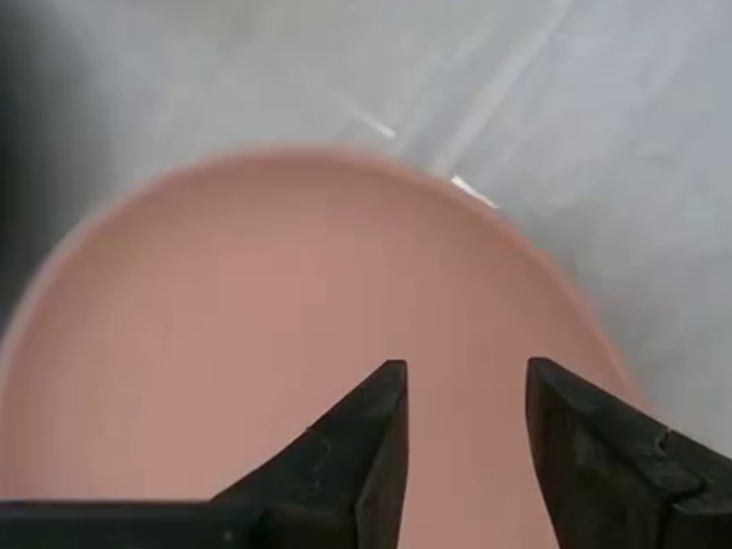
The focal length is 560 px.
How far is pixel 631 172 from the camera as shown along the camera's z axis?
5.88 inches

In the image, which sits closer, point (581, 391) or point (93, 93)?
point (581, 391)

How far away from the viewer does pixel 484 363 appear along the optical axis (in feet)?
0.51

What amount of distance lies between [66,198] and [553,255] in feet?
0.50

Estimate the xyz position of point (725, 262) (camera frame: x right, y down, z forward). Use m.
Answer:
(0.098, -0.003, 0.143)

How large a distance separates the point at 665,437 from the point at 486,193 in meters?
0.10

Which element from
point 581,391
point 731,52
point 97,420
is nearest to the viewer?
point 581,391

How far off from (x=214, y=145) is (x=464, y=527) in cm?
13.6

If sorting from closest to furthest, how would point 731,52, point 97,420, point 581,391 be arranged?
1. point 581,391
2. point 731,52
3. point 97,420

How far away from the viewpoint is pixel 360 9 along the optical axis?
0.551ft

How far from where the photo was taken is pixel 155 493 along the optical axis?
0.18 metres

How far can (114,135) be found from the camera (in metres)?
0.18

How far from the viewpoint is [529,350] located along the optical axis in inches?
6.00

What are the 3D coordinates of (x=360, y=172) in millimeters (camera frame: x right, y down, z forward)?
(-1, -29, 162)

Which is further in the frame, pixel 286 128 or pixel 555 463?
pixel 286 128

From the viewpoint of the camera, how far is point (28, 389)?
0.18 metres

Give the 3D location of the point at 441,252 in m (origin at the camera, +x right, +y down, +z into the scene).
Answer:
(0.022, -0.006, 0.159)

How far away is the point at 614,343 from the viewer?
0.15 meters

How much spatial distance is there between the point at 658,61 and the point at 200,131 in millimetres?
136

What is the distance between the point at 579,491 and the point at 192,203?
0.447 feet

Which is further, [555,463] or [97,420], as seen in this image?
[97,420]

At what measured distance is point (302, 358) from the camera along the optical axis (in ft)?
0.55

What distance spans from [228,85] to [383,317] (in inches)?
3.38
